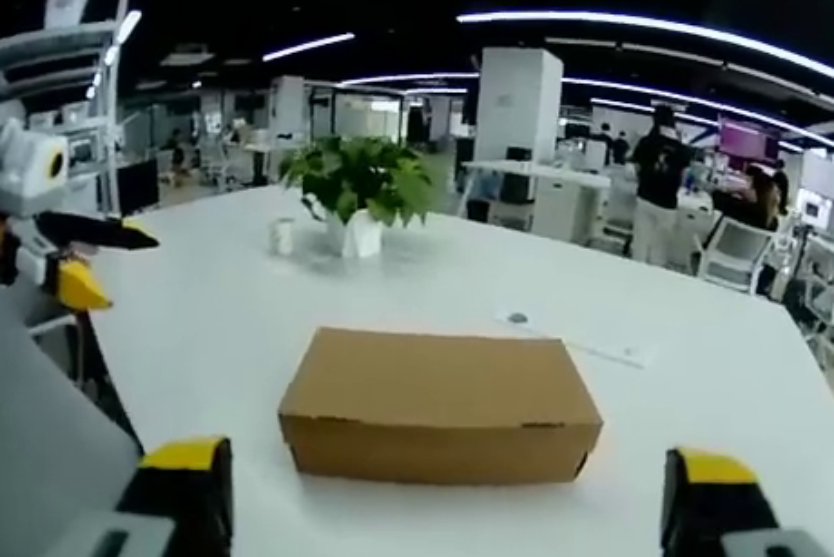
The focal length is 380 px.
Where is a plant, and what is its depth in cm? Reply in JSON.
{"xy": [356, 187], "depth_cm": 82.6}
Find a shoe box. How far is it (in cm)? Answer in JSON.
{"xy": [439, 403], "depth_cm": 33.0}
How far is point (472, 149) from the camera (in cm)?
597.4
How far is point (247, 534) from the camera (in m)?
0.25
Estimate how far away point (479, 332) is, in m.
0.64
